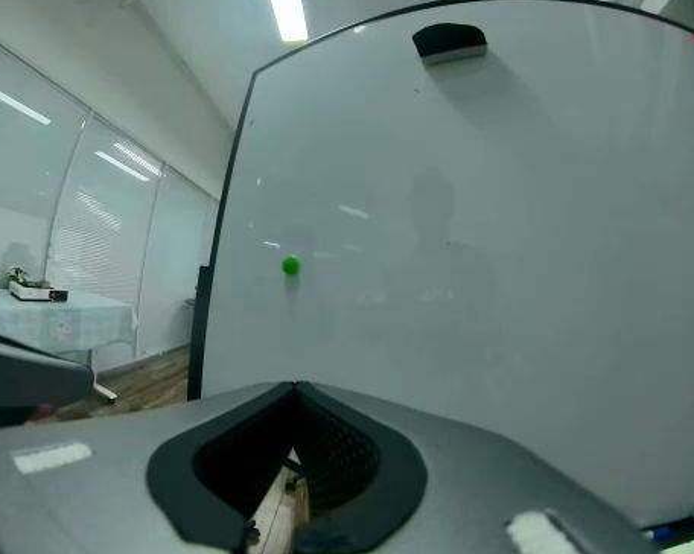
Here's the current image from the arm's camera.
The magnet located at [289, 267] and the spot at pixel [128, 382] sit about 234.8 centimeters from each other.
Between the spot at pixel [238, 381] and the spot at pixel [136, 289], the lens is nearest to the spot at pixel [238, 381].
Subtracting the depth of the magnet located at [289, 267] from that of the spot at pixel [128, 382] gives 103.9 centimeters.
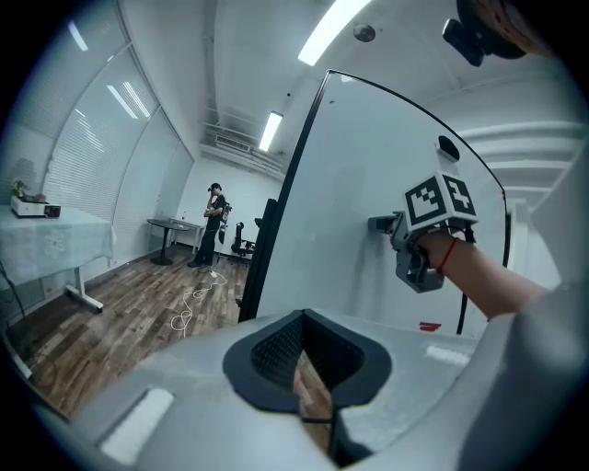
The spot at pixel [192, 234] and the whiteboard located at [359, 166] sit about 425.7 centimeters from each other.
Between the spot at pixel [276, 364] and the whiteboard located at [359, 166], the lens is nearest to the spot at pixel [276, 364].
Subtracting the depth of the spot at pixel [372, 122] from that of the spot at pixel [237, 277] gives 235.0 centimeters.
